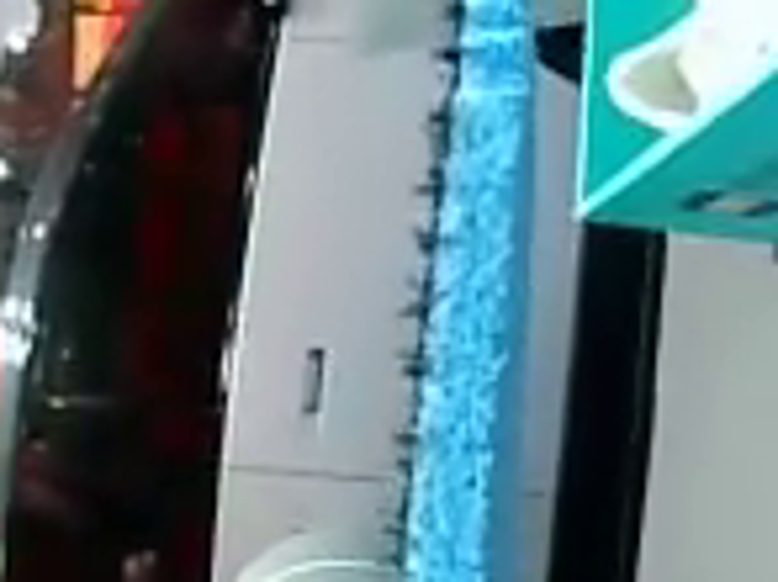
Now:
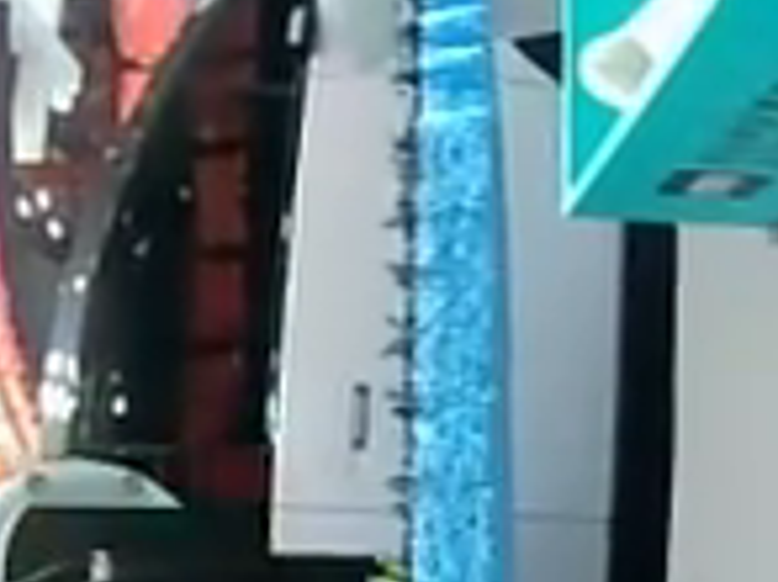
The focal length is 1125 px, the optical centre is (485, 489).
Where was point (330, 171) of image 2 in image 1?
[306, 134]
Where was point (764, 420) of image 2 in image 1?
[753, 427]
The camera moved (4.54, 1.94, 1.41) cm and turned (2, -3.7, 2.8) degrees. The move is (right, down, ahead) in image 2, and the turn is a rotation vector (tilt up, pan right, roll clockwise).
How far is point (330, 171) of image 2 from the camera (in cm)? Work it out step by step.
Match in image 1: (306, 134)
Lens distortion: too large to triangulate
Estimated depth: about 257.3 cm
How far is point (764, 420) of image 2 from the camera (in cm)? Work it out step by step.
Match in image 1: (753, 427)
Lens distortion: small
Without the rotation = (753, 427) rotated by (-2, 3.7, -2.8) degrees = (828, 451)
Disparity in x = 828 - 764 = 64 px
Pixels from centre = 828 - 485 = 343 px
Depth = (focal length * move right - pixels from centre * move ahead) / disparity = (1125 * 4.54 - 343 * 1.41) / 64 = (5107.5 - 483.63) / 64 = 4623.87 / 64 = 72.2 cm
